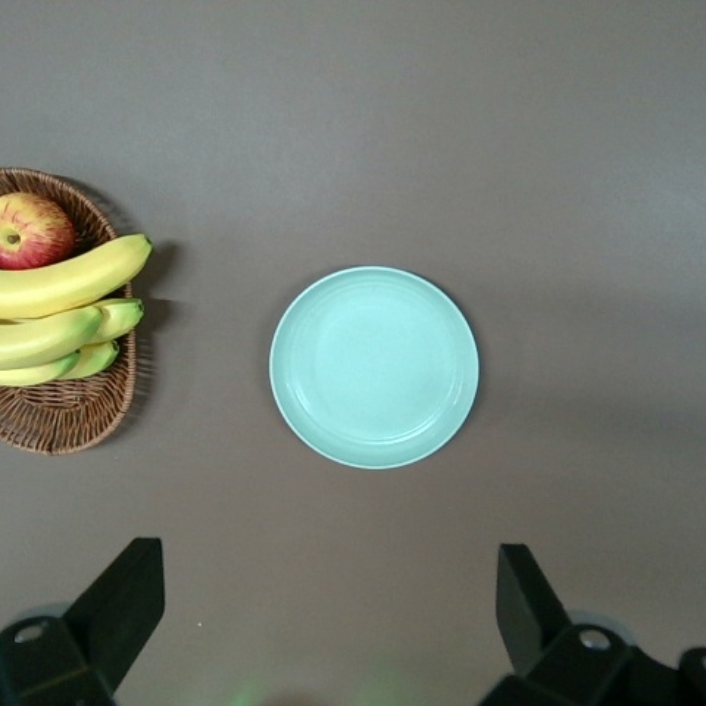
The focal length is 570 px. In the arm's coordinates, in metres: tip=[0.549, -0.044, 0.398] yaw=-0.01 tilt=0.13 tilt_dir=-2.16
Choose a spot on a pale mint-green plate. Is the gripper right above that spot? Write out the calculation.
Pale mint-green plate: at (372, 352)
Where the gripper would land: (386, 340)
Offset right in the image ~ -0.014 m
Offset up in the image ~ -0.011 m
Image right, in the arm's axes = (cos(yaw), sin(yaw)) = (cos(-0.01), sin(-0.01)) = (1.000, -0.010)
Image up, in the arm's axes = (-sin(yaw), cos(yaw)) = (0.010, 1.000)
Move = offset right * image right + offset up * image up = -0.014 * (1.000, -0.010) + (-0.011) * (0.010, 1.000) = (-0.014, -0.011) m
Goal = tip + move = (0.549, -0.044) + (-0.014, -0.011) = (0.535, -0.055) m
Distance to move = sqrt((-0.014)**2 + (-0.011)**2) = 0.018 m
Lined up (within 0.02 m)? 0.018 < 0.02, so yes
